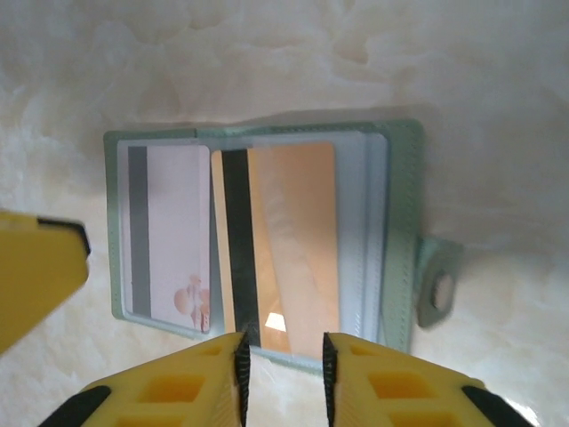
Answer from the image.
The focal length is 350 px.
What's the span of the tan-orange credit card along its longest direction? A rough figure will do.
9 cm
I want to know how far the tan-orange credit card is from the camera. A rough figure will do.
14 cm
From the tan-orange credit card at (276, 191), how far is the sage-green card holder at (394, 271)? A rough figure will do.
6 cm
